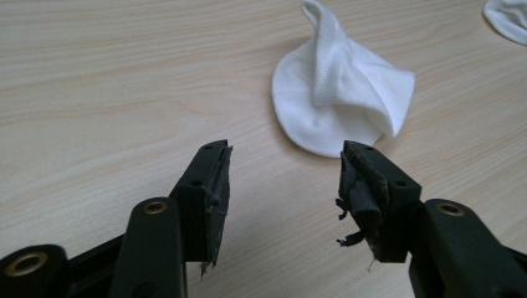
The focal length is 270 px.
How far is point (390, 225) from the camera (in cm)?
7.4
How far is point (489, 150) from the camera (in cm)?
18.3
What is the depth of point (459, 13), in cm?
28.4
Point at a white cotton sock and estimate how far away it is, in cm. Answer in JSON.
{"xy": [343, 92], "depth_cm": 14.2}
